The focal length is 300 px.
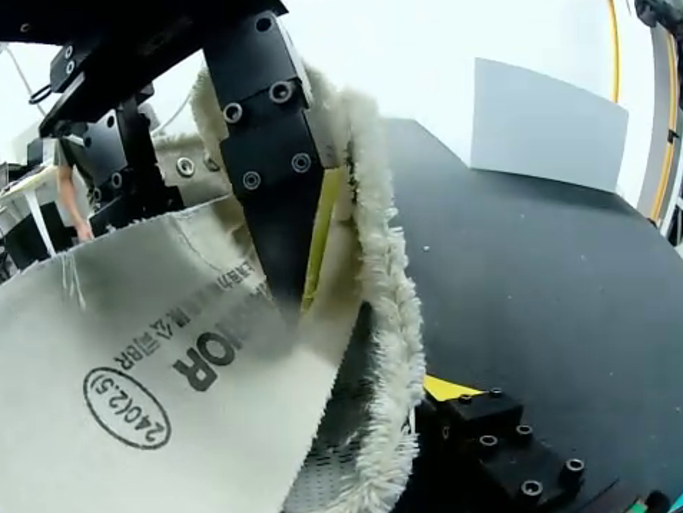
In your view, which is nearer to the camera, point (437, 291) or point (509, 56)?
point (437, 291)

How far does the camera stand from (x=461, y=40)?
67.4 cm

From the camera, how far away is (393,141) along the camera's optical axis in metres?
0.454

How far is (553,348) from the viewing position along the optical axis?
124mm

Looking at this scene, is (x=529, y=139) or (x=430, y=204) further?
(x=529, y=139)

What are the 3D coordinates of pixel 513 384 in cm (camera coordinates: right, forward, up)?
(7.9, 11.1, -5.5)

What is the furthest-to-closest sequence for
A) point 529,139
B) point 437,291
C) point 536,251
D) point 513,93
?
point 529,139 → point 513,93 → point 536,251 → point 437,291

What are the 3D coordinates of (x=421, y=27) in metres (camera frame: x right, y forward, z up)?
(0.257, 0.674, 0.660)

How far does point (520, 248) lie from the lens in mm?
199

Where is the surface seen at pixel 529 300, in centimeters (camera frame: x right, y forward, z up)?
(11.3, 15.5, -2.4)

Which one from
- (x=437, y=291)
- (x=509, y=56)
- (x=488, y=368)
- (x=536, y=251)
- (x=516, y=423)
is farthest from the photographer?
(x=509, y=56)

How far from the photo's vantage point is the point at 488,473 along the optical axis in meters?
0.049

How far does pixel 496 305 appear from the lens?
0.153m

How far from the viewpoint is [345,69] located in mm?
770

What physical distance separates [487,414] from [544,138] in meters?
0.388

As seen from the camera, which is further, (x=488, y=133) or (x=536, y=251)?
(x=488, y=133)

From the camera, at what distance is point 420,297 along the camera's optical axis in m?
0.161

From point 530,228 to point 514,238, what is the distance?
0.031 metres

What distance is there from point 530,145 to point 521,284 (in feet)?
0.843

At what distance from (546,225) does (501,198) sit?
0.058 metres

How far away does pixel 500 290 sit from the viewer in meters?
0.163

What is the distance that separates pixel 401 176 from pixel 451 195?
63 mm

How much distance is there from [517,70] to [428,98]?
264 millimetres
